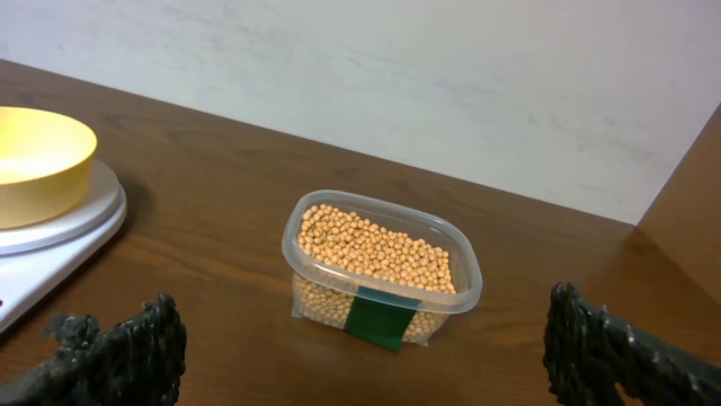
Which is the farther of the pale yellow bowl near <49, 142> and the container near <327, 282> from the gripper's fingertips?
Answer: The pale yellow bowl
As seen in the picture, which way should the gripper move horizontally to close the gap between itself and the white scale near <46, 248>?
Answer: Left
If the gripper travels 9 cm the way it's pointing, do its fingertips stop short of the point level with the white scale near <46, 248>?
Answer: Yes
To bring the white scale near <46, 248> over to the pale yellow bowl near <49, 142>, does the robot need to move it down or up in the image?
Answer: Up
